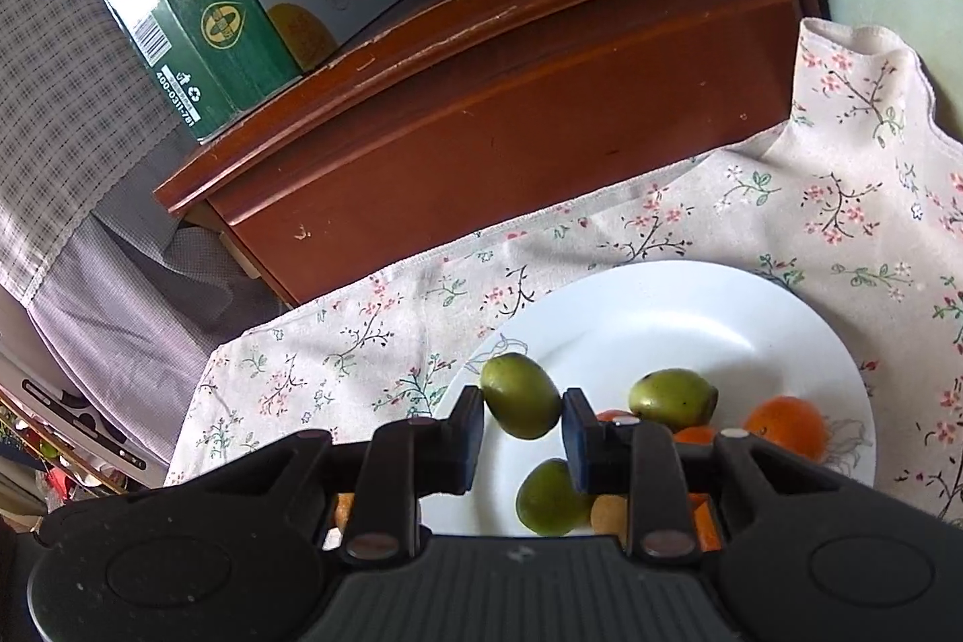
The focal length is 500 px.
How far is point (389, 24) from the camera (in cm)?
24.9
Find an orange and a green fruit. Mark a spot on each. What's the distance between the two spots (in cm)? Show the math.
Orange: at (788, 423), depth ≈ 15.4 cm
Green fruit: at (519, 396), depth ≈ 14.0 cm
Difference in the image plane ≈ 9.7 cm
Depth difference = 15.4 − 14.0 = 1.4 cm
Distance = √(difference in the image plane² + depth difference²) = √(9.7² + 1.4²) = 9.8 cm
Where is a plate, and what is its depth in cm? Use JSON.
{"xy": [661, 319], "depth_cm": 24.1}
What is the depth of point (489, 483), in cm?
22.1
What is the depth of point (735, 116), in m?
0.281
